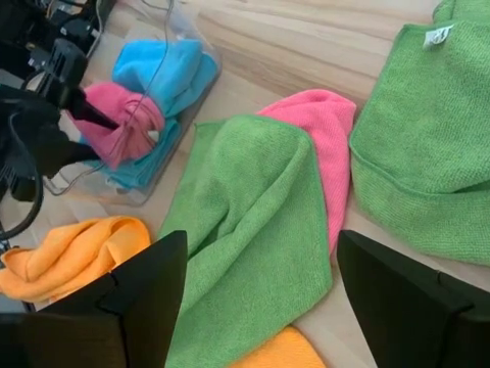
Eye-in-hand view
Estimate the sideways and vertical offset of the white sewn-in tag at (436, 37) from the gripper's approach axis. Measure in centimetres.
15.5 centimetres right and 7.6 centimetres up
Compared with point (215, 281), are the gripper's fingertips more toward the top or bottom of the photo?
top
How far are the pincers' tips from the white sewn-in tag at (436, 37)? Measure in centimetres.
26.5 centimetres
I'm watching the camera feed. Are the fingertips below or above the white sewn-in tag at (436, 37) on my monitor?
below
